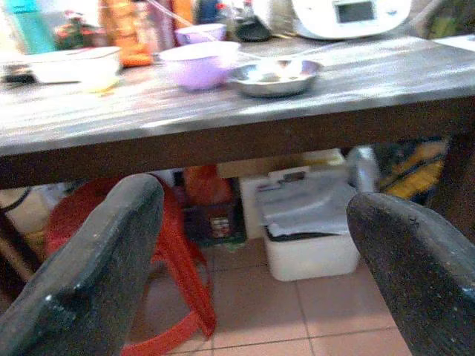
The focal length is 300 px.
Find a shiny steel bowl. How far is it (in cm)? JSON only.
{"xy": [292, 72], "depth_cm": 52.2}
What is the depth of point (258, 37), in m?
0.88
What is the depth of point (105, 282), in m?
0.06
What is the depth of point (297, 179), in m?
1.01
